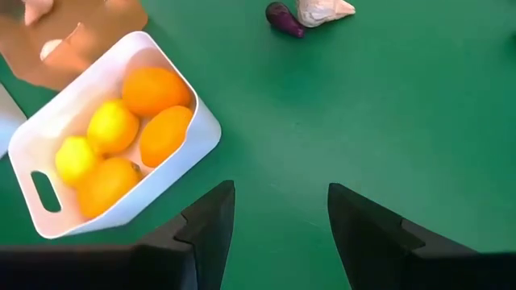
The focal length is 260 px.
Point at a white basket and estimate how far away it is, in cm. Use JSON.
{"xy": [60, 121], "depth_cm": 29.6}
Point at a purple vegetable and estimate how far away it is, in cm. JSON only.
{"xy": [282, 19], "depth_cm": 31.1}
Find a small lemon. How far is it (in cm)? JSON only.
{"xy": [77, 159], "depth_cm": 29.0}
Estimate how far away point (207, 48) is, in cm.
34.9
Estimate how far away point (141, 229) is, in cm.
30.2
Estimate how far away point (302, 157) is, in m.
0.279
